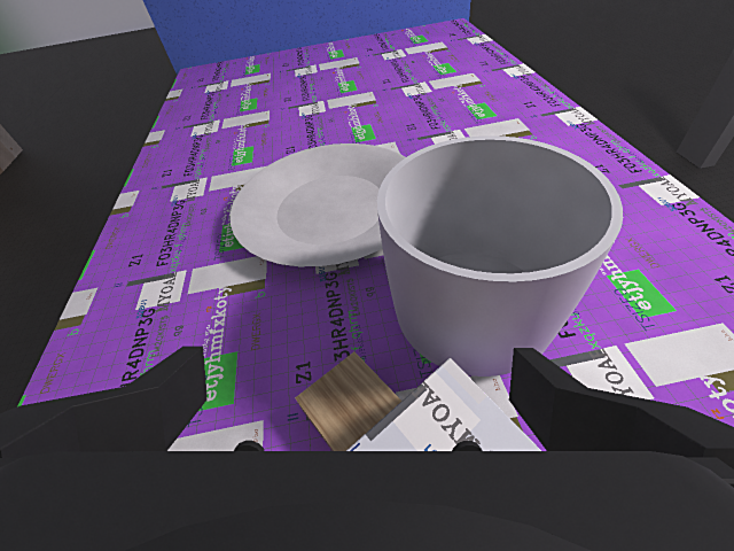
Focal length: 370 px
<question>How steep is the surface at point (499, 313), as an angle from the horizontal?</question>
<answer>88 degrees</answer>
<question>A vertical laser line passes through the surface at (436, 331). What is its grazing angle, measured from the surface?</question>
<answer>4 degrees</answer>
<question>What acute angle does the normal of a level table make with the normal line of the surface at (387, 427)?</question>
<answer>12 degrees</answer>
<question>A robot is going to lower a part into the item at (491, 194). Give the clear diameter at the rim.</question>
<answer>122 millimeters</answer>
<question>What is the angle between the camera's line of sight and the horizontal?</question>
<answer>48 degrees</answer>
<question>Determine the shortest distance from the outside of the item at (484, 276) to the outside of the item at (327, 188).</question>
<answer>21 millimeters</answer>
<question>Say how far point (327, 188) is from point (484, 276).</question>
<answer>276 millimeters</answer>
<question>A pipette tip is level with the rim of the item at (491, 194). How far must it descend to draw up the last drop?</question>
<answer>104 millimeters</answer>
